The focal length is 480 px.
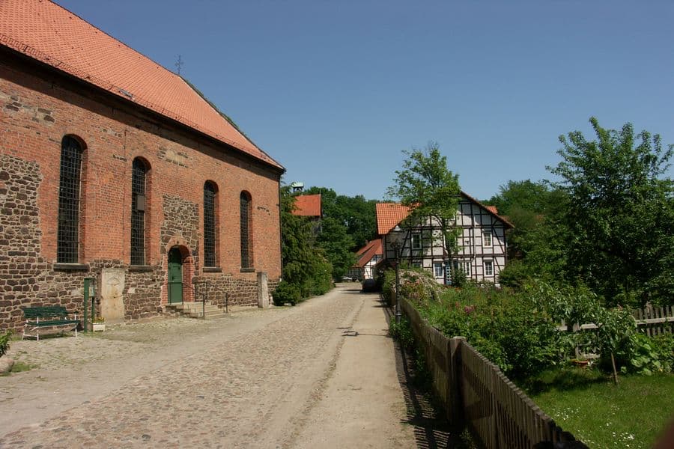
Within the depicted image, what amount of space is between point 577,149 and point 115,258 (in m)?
16.6

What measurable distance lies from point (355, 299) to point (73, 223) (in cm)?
2148

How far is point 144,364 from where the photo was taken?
10.1 m

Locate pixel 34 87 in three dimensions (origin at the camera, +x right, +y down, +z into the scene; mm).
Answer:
(-9306, -4232, 14695)

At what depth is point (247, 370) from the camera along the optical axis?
957cm

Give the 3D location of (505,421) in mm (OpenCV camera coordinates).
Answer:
(1347, 1581, 3824)

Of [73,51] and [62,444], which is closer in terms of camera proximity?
[62,444]

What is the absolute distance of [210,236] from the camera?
77.3 feet

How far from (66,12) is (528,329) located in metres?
22.0

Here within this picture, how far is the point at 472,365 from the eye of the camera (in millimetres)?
5035

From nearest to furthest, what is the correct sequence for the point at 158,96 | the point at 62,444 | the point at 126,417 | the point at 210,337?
the point at 62,444 < the point at 126,417 < the point at 210,337 < the point at 158,96

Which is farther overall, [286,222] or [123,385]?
[286,222]

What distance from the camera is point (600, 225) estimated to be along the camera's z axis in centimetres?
1357

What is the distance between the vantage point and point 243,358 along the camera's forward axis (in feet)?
35.7

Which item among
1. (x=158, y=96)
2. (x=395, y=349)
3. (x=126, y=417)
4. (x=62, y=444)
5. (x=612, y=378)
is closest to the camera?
(x=62, y=444)

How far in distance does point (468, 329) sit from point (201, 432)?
454cm

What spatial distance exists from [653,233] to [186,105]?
2083 centimetres

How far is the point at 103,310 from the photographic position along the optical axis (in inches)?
638

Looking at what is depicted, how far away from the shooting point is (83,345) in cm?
1232

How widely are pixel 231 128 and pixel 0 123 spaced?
48.1ft

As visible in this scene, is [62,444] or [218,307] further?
[218,307]

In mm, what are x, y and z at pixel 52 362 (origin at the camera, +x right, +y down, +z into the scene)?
(-5970, 2902, 10023)

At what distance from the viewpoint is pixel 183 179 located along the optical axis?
21.4 m
